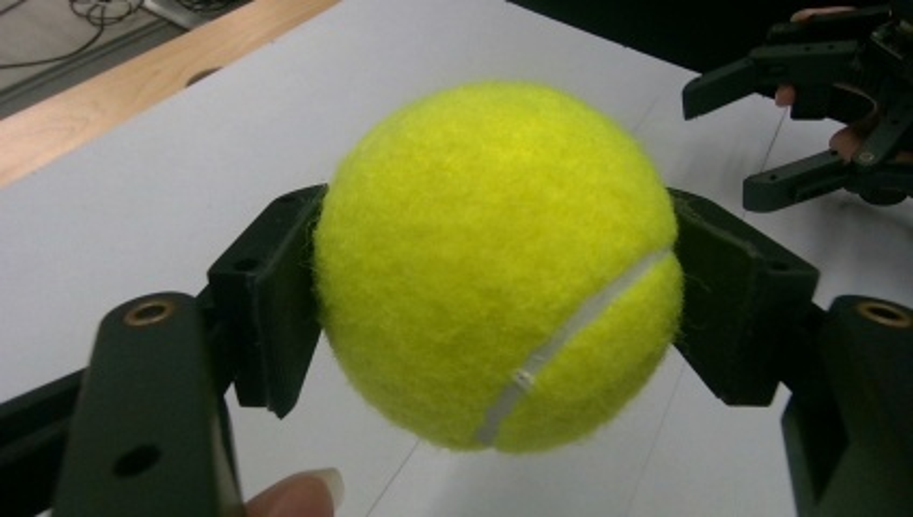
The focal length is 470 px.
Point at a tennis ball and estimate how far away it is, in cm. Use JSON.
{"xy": [498, 274], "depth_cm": 7.1}
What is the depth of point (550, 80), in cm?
39.3
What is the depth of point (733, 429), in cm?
22.7
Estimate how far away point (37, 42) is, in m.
1.537
